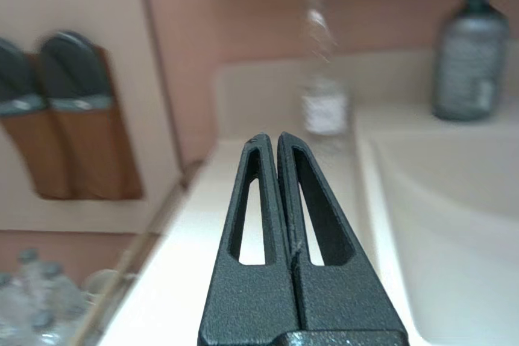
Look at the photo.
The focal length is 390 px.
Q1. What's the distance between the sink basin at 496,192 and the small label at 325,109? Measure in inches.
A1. 9.5 inches

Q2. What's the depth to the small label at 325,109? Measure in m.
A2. 0.561 meters

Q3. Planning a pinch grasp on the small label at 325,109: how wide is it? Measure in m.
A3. 0.061 meters

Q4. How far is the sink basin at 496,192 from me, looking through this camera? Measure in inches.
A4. 19.2 inches

